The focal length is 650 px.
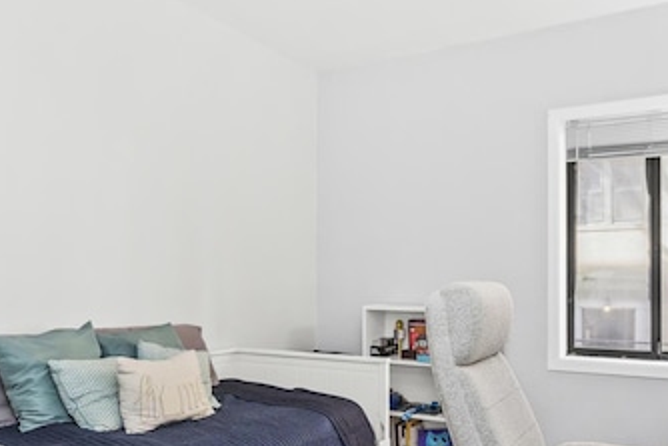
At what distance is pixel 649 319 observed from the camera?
3.41m

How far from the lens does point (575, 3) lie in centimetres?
330

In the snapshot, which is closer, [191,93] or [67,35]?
[67,35]

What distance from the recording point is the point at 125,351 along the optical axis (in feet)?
9.00

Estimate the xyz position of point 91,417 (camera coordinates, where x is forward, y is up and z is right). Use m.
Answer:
(2.33, -0.70, -0.87)

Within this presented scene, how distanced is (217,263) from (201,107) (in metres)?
0.83

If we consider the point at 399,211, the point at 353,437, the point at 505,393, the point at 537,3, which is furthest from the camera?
the point at 399,211

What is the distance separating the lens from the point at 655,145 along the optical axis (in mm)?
3422

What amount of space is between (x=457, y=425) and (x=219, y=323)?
212 cm

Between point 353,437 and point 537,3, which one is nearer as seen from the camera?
point 353,437

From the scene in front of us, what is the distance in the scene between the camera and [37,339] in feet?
8.25

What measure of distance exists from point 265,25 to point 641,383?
2750 millimetres

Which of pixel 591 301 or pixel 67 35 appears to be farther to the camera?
pixel 591 301

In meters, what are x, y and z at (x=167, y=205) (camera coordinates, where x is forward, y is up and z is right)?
(3.33, 0.08, -0.83)

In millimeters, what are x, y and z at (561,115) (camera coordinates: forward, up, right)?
(3502, 575, 1228)

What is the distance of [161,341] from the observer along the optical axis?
2942 mm

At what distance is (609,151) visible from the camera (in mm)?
3533

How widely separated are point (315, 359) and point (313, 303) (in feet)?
3.44

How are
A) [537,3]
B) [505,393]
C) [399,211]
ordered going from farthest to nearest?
[399,211], [537,3], [505,393]

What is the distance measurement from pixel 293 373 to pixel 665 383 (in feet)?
6.14

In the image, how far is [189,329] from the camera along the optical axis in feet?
10.6

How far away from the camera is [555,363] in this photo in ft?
11.1

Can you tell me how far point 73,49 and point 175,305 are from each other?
4.11ft
